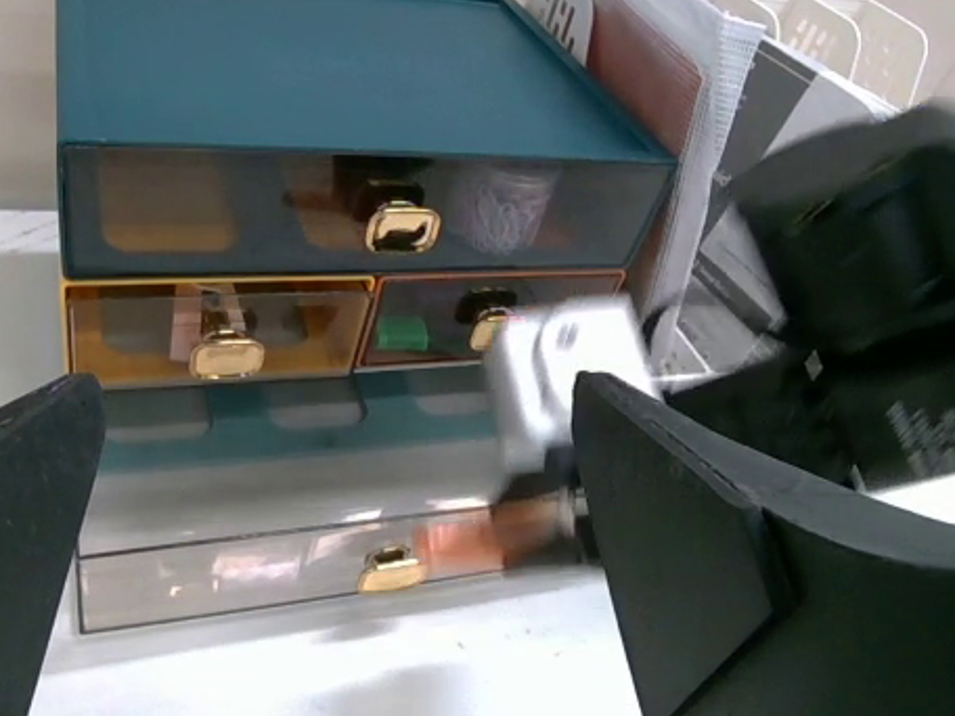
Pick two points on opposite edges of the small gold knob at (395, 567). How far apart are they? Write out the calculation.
Actual size ~ 3.2 cm
Edges: (362, 573), (422, 563)
Size in pixels = sqrt((422 - 362)**2 + (573 - 563)**2) = 61 px
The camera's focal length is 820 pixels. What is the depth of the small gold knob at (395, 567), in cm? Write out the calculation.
Depth = focal length * actual size / size in pixels = 820 * 3.2 / 61 = 43.0 cm
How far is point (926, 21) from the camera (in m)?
0.81
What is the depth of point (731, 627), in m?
0.08
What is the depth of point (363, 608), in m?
0.46
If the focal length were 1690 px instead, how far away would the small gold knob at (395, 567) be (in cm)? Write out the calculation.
Depth = focal length * actual size / size in pixels = 1690 * 3.2 / 61 = 88.7 cm
